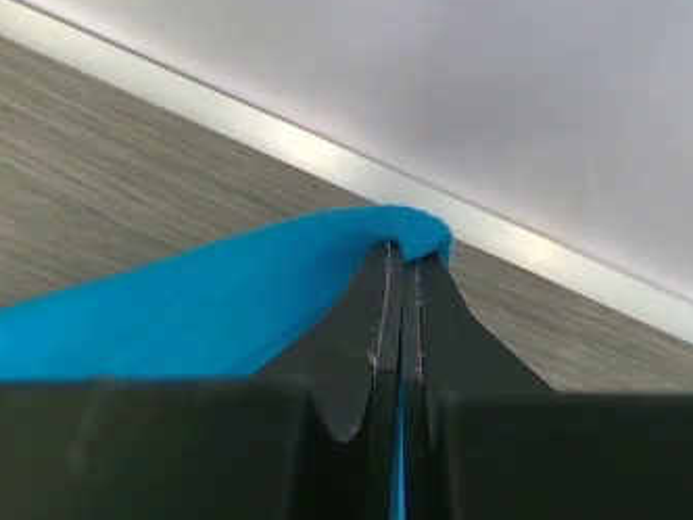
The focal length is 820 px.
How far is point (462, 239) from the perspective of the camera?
284 millimetres

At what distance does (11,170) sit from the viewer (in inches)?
10.79

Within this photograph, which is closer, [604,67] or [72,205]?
[604,67]

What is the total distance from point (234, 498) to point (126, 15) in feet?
0.872

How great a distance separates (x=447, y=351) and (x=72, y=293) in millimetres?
200

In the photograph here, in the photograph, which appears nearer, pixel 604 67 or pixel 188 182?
pixel 604 67

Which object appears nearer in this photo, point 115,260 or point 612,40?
point 612,40

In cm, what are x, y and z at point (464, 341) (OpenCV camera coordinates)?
(1.4, 1.0, 10.0)

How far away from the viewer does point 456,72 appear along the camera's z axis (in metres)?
0.236

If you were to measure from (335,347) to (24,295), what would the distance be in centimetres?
19.5

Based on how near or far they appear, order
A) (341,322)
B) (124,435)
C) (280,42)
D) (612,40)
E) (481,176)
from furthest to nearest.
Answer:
(481,176) > (280,42) > (612,40) > (341,322) > (124,435)

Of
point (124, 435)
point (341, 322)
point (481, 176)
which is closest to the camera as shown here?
point (124, 435)

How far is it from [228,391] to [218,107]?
257 millimetres

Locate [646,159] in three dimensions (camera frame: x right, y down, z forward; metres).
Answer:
(0.090, -0.030, 0.237)

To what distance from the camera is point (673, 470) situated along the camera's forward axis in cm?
3.3

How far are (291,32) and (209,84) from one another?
0.046 meters

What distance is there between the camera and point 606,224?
274 mm

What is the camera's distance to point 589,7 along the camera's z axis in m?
0.195

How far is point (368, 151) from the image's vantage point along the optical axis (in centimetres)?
28.2

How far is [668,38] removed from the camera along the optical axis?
0.636 feet

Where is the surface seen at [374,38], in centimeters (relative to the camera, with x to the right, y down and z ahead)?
(0.8, -6.6, 23.8)

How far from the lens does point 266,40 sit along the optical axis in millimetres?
258

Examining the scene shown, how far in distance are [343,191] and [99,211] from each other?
0.264 feet
